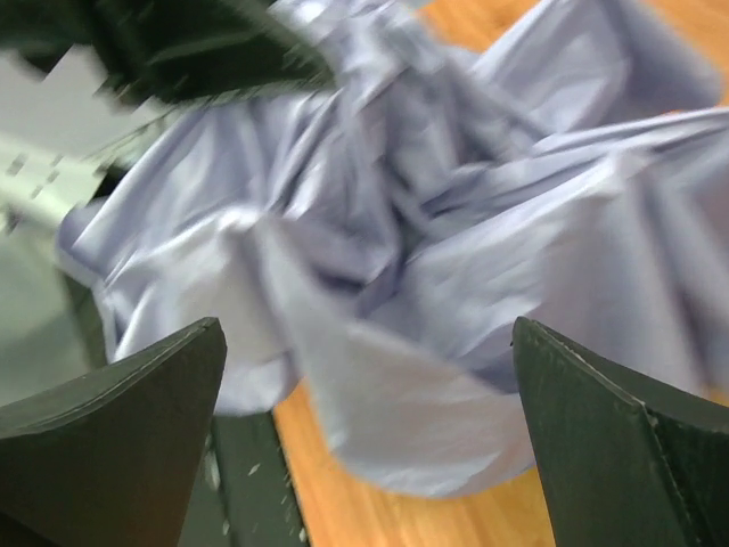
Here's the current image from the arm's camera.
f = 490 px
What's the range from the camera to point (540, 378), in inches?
Approximately 4.8 inches
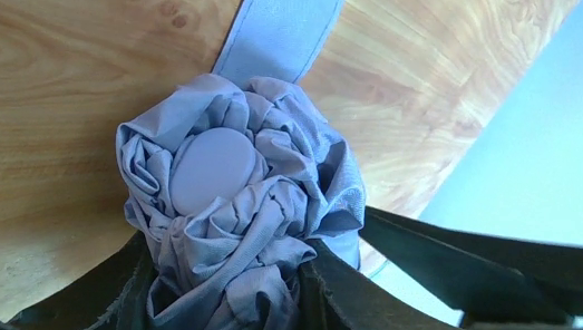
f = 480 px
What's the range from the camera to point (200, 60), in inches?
Approximately 4.6 inches
